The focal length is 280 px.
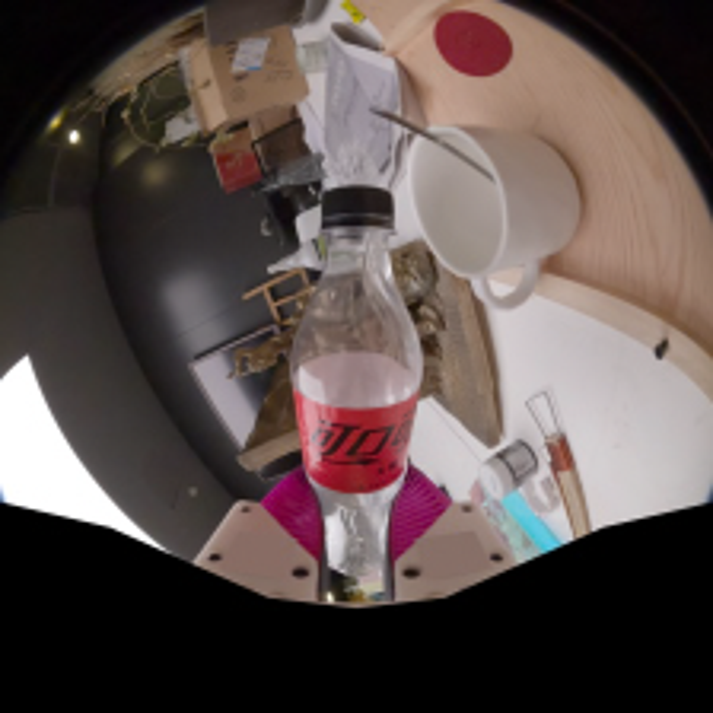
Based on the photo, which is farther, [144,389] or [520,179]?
[144,389]

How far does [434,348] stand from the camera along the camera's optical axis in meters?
0.380

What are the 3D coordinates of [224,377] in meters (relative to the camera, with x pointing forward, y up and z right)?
(2.236, -0.195, -1.172)

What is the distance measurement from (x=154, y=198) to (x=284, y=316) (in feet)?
5.632

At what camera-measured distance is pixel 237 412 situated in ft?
7.755

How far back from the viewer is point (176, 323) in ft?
6.734

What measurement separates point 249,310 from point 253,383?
63.7 cm

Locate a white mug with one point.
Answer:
(498, 205)

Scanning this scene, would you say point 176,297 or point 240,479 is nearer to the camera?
point 176,297

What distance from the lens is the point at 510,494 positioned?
32.5 cm

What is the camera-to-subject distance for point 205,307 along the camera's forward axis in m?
2.075

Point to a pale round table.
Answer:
(622, 351)

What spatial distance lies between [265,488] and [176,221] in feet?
9.501

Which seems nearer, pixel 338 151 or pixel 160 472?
pixel 338 151

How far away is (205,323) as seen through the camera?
2.116 m

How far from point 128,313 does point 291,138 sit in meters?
2.065

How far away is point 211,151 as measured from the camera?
126.2 centimetres

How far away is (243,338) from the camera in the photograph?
2.183 meters

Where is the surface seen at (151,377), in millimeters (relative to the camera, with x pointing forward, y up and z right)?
(2132, -216, -2008)
